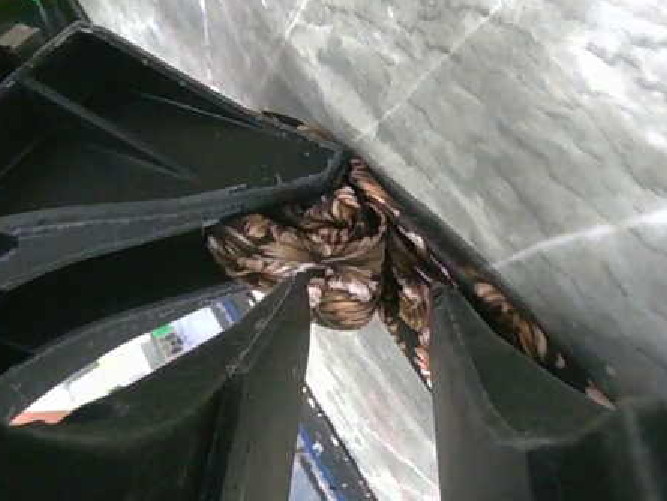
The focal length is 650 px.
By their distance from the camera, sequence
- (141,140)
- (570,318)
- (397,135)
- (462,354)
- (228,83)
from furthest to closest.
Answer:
(228,83), (141,140), (397,135), (570,318), (462,354)

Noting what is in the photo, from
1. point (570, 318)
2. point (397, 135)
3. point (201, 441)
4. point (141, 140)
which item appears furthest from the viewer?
point (141, 140)

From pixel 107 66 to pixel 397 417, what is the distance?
0.148m

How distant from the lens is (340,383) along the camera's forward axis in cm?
28.3

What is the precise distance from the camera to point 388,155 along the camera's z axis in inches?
6.02

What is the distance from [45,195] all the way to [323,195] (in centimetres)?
6.7

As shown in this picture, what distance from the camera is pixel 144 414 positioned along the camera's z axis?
7.4cm

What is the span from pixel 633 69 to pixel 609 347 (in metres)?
0.051

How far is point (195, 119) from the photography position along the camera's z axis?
0.174 m

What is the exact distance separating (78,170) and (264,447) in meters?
0.100

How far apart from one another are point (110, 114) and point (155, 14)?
132mm

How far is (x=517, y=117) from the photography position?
0.107 meters

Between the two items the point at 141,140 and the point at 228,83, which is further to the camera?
the point at 228,83

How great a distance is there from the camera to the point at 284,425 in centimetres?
11.4

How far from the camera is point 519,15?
0.096 metres

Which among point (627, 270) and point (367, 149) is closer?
point (627, 270)

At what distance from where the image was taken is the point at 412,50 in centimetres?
12.5

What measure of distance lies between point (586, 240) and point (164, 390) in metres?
0.069

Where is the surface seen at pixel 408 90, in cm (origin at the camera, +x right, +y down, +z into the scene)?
(1.6, -3.3, 13.3)

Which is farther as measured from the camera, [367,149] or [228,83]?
[228,83]

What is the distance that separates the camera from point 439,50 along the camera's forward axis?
0.385 feet

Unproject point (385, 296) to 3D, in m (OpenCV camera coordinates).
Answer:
(0.014, 0.012, 0.168)

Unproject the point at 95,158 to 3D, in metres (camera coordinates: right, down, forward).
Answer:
(-0.060, -0.023, 0.168)
